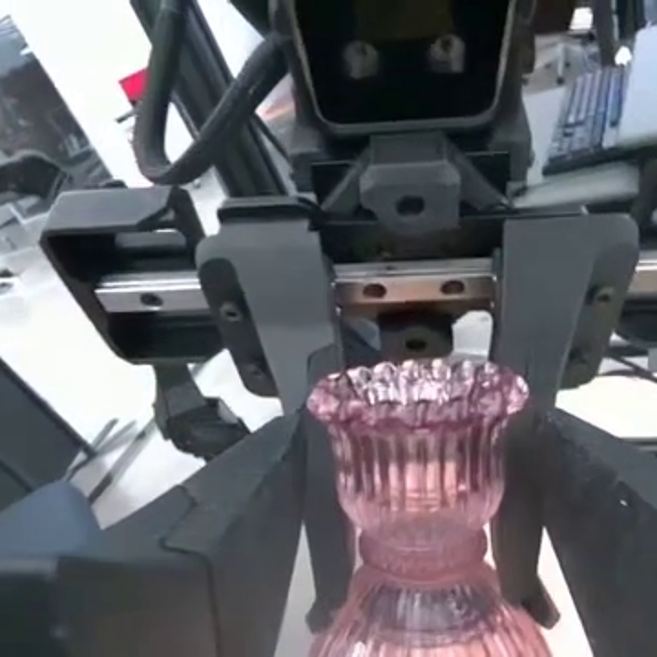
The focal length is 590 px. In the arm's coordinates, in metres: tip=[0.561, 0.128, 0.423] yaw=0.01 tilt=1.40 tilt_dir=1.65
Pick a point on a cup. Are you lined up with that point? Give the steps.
Cup: pixel (413, 411)
Spot straight below the gripper: (426, 431)
Offset right in the image ≈ 0.001 m
Offset up in the image ≈ -0.011 m (measured in the arm's xy plane; from this camera angle, the point appears above the landing spot)
Image right, in the arm's axes = (cos(yaw), sin(yaw)) = (cos(0.01), sin(0.01)) = (1.000, 0.010)
Image up, in the arm's axes = (-sin(yaw), cos(yaw)) = (-0.010, 1.000)
Move = offset right × image right + offset up × image up = 0.001 × (1.000, 0.010) + (-0.011) × (-0.010, 1.000) = (0.001, -0.011) m
New position = tip + move = (0.561, 0.128) + (0.001, -0.011) = (0.562, 0.117) m
Distance to move = √(0.001² + (-0.011)²) = 0.011 m
Lined up (within 0.02 m)? 0.011 < 0.02, so yes
